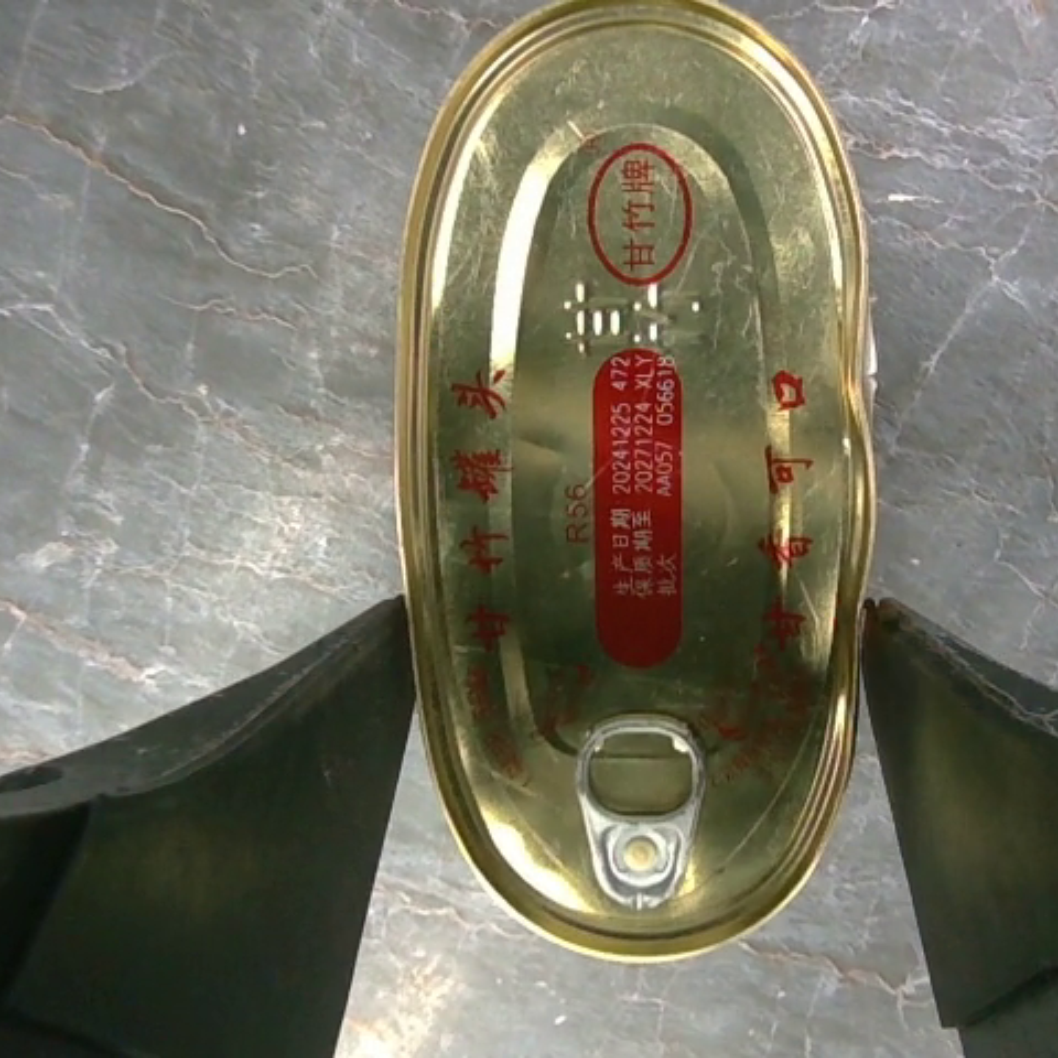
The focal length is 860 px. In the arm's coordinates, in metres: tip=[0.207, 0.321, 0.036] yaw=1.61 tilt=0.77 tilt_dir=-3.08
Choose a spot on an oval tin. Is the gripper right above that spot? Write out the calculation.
Oval tin: at (635, 463)
Going straight down, the gripper lands at: (637, 628)
Error right in the image ≈ 0.000 m
Error up in the image ≈ 0.029 m
Image right, in the arm's axes = (cos(yaw), sin(yaw)) = (cos(1.61), sin(1.61)) = (-0.039, 0.999)
Image up, in the arm's axes = (-sin(yaw), cos(yaw)) = (-0.999, -0.039)
Move = error right · image right + error up · image up = 0.000 · (-0.039, 0.999) + 0.029 · (-0.999, -0.039) = (-0.029, -0.001) m
Target = tip + move = (0.207, 0.321) + (-0.029, -0.001) = (0.178, 0.320) m
Length of the move = √((-0.029)² + (-0.001)²) = 0.029 m
Lined up (within 0.02 m)? 0.029 ≥ 0.02, so no
